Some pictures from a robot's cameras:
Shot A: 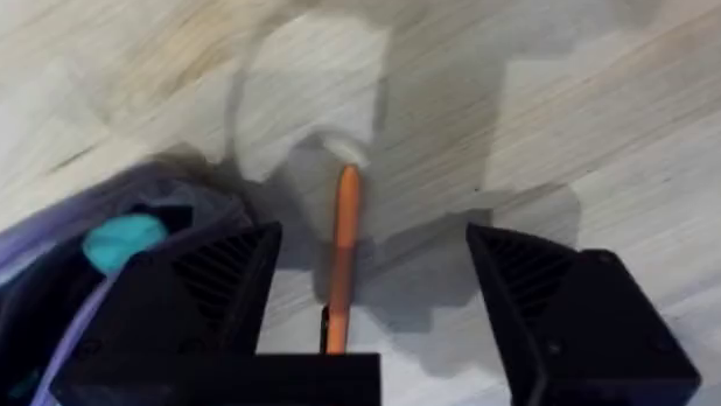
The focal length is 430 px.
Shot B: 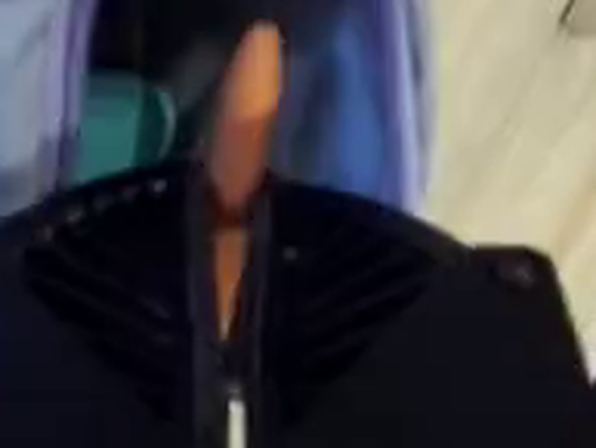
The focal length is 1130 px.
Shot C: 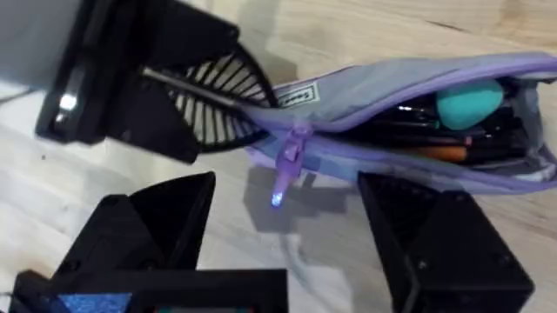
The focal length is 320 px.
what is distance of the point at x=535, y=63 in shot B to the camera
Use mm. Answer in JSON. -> {"result_mm": 389}
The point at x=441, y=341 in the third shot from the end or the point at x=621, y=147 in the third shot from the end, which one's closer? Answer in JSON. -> {"result": "point at x=621, y=147 in the third shot from the end"}
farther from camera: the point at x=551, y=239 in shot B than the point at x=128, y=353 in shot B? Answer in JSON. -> {"result": true}
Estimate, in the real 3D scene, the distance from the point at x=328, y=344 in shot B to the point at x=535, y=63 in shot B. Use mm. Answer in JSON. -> {"result_mm": 266}
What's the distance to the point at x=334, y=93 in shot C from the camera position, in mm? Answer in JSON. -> {"result_mm": 215}
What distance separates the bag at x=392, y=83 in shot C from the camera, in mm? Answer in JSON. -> {"result_mm": 186}
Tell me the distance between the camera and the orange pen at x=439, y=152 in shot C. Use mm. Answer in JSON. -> {"result_mm": 222}
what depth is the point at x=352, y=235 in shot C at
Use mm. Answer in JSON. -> {"result_mm": 284}
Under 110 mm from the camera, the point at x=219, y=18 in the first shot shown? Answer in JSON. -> {"result": false}
